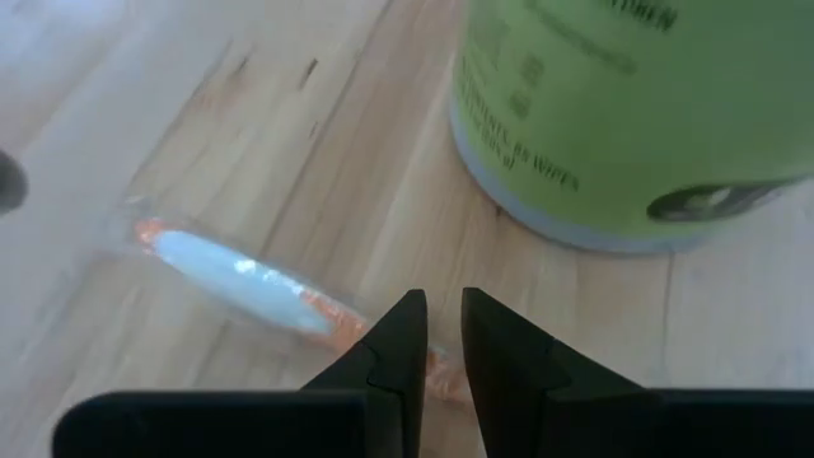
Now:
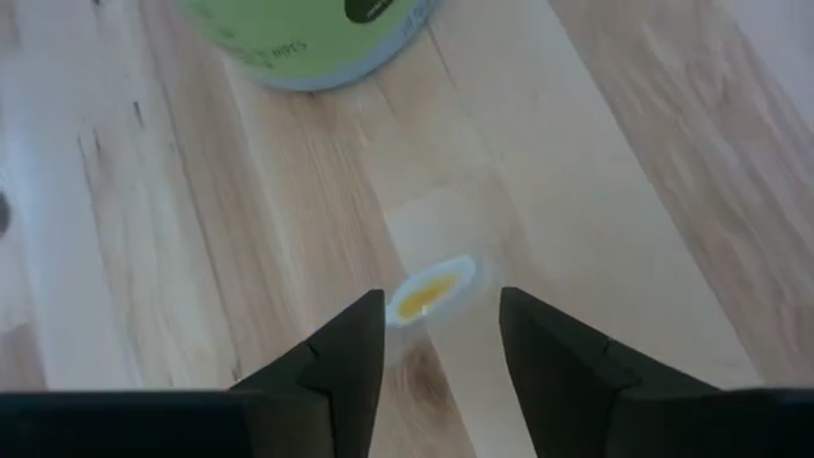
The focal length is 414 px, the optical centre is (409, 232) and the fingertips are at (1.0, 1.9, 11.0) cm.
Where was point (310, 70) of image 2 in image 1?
[539, 202]
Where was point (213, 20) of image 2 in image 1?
[524, 86]
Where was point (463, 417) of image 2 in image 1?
out of view
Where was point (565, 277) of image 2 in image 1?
out of view
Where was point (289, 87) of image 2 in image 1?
[485, 186]
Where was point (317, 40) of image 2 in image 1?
[593, 193]
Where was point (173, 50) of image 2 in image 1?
[396, 50]
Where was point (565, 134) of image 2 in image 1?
out of view
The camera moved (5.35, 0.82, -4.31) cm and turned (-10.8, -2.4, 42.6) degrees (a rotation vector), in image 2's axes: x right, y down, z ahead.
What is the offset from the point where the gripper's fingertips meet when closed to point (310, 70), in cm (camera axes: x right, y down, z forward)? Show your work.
Same point in image 1: (539, 202)
Lens distortion: small
Corrected for the turn = (539, 202) rotated by (10.8, 2.4, -42.6) degrees = (477, 35)
Shift in x = 477 - 310 = 167 px
Pixels from centre = 477 - 409 = 68 px
Depth = (focal length · move right - pixels from centre · move ahead) / shift = (414 · 5.35 - 68 · (-4.31)) / 167 = (2214.9 - (-293.08)) / 167 = 2507.98 / 167 = 15.0 cm
Right of the camera = (x - centre x) · depth / focal length = (310 - 409) · 15.0 / 414 = -3.6 cm
Down from the camera = (y - centre y) · depth / focal length = (70 - 232) · 15.0 / 414 = -5.9 cm
From the fingertips = (right, down, depth) - fingertips = (-3.6, -5.9, 15.0) - (1.0, 1.9, 11.0) = (-4.6, -7.8, 4.0) cm
Is that point where the fingertips would close? no
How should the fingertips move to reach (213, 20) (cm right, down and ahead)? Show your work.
Same point in image 1: (524, 86)
Lens distortion: small
Corrected for the turn = (524, 86) rotated by (10.8, 2.4, -42.6) degrees = (380, -56)
Shift in x = 380 - 213 = 167 px
Pixels from centre = 380 - 409 = -29 px
Depth = (focal length · move right - pixels from centre · move ahead) / shift = (414 · 5.35 - (-29) · (-4.31)) / 167 = (2214.9 - 124.99) / 167 = 2089.91 / 167 = 12.5 cm
Right of the camera = (x - centre x) · depth / focal length = (213 - 409) · 12.5 / 414 = -5.9 cm
Down from the camera = (y - centre y) · depth / focal length = (20 - 232) · 12.5 / 414 = -6.4 cm
From the fingertips = (right, down, depth) - fingertips = (-5.9, -6.4, 12.5) - (1.0, 1.9, 11.0) = (-6.9, -8.3, 1.5) cm
Is that point where the fingertips would close? no
